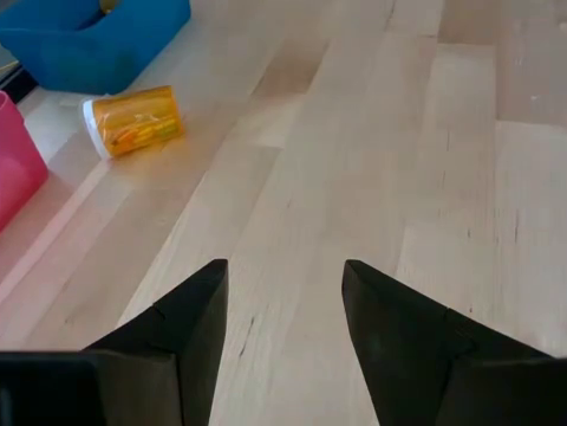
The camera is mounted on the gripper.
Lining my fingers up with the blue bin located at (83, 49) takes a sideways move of 158 mm to the left.
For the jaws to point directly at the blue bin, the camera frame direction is up.
